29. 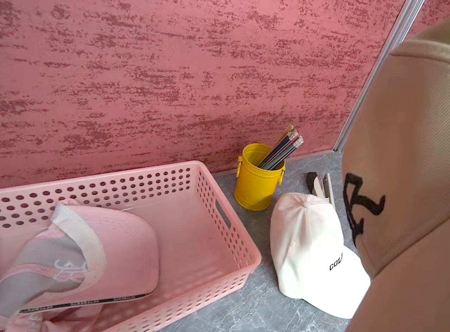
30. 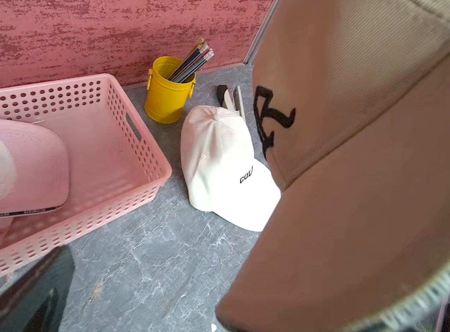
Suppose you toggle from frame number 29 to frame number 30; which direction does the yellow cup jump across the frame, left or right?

Left

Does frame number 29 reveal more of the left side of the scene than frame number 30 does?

Yes

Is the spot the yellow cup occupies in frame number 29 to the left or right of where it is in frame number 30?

Right

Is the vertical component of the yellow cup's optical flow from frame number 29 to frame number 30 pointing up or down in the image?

Up

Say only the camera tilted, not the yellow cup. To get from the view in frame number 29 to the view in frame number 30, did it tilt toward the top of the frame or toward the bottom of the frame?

Toward the bottom of the frame

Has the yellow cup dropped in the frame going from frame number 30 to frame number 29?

Yes

